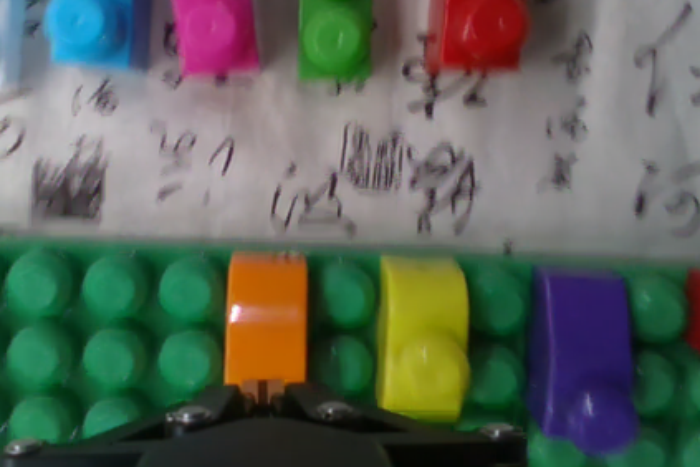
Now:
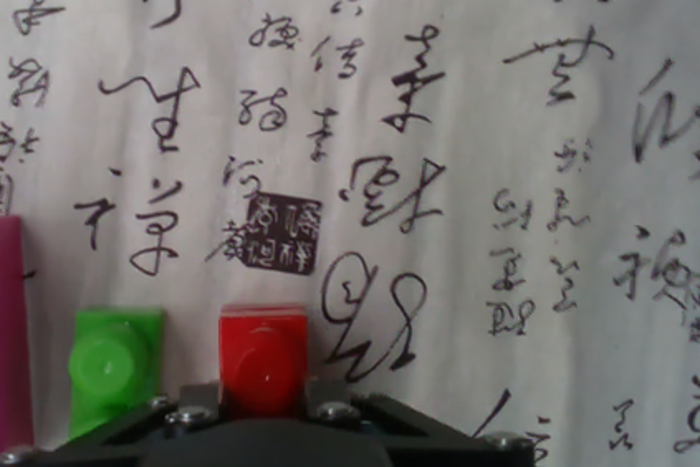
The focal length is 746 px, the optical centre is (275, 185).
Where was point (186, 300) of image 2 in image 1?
out of view
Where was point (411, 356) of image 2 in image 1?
out of view
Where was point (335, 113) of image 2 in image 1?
out of view
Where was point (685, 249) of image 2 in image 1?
out of view
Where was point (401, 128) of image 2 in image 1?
out of view
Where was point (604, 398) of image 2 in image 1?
out of view
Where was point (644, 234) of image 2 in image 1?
out of view
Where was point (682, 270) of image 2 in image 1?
out of view
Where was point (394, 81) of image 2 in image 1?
out of view
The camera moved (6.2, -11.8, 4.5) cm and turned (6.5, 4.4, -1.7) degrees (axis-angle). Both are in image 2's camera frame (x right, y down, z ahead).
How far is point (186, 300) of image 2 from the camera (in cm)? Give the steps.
In image 1: out of view, so can't triangulate
Estimated depth ≈ 29.7 cm
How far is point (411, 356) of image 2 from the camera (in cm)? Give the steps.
In image 1: out of view, so can't triangulate
Estimated depth ≈ 30.2 cm
